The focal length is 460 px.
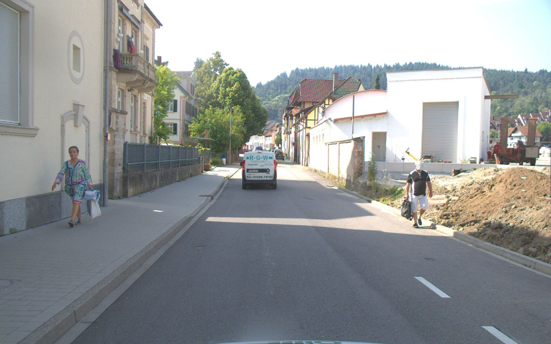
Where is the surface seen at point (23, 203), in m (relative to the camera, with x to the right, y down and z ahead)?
(-4.93, 0.62, 8.90)

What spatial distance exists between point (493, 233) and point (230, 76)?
203 ft

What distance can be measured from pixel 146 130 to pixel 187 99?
36.1 metres

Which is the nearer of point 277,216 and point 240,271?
point 240,271

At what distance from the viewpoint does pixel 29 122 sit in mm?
9163

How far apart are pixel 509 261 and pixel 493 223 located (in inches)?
113

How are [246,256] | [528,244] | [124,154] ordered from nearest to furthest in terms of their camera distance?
[246,256] < [528,244] < [124,154]

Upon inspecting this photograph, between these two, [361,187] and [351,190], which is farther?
[351,190]

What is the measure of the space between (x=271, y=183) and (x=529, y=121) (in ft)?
75.7

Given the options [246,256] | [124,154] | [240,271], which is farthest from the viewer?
[124,154]

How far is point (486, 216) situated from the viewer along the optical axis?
38.3ft

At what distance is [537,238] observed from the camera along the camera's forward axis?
8.97 meters

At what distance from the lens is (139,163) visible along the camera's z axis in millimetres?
17935

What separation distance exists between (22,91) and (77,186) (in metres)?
2.08

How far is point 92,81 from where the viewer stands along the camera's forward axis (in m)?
12.4

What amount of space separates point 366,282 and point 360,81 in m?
54.9

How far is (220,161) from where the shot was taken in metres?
48.9

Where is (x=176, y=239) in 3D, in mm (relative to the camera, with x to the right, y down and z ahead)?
(-2162, 1395, 9650)

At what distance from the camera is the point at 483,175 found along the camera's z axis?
61.4 feet

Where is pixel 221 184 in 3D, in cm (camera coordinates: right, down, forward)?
(-313, 80, 2497)

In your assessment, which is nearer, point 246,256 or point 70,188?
point 246,256

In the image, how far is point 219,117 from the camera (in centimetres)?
5614

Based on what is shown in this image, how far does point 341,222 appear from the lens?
40.9 feet
